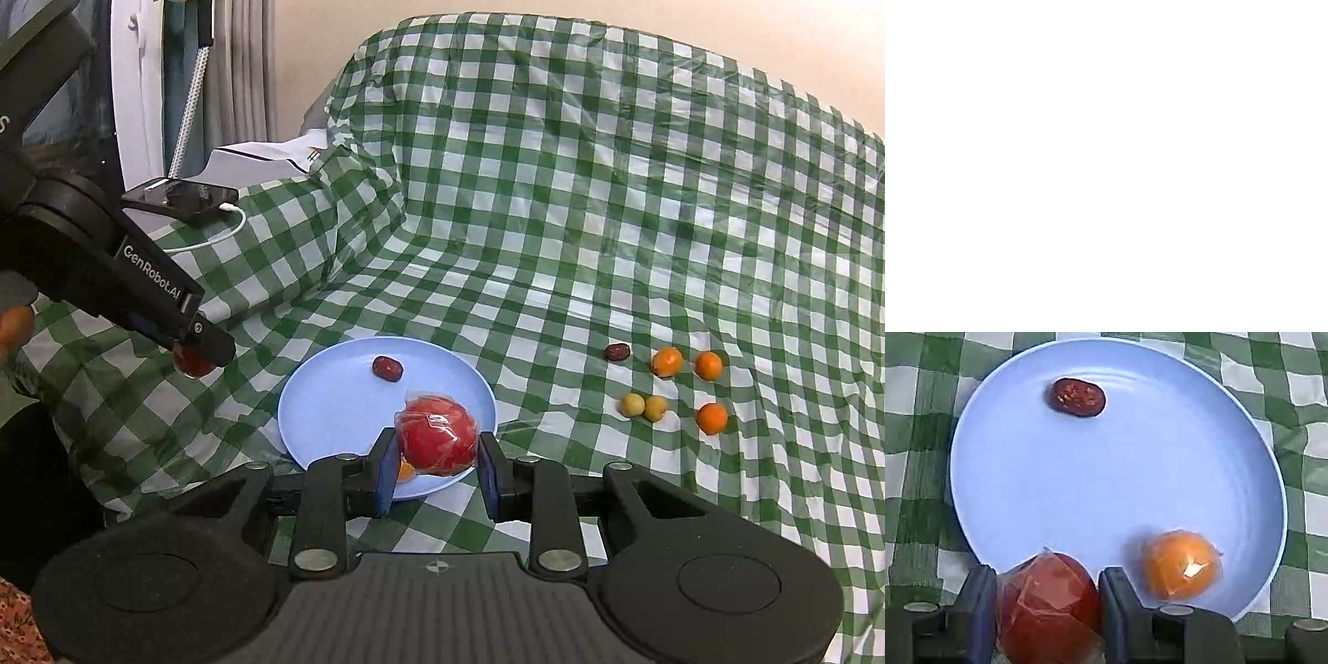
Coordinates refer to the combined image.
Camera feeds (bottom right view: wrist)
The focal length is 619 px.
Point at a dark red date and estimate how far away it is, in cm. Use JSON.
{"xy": [1079, 397], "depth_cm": 36.8}
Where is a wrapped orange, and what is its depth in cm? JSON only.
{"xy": [1183, 575], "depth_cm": 30.4}
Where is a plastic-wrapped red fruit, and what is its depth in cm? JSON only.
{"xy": [1049, 625], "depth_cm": 13.0}
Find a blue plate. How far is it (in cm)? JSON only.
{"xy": [1112, 484], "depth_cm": 35.6}
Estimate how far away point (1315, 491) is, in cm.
38.6
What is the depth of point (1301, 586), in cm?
34.5
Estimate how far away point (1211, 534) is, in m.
0.347
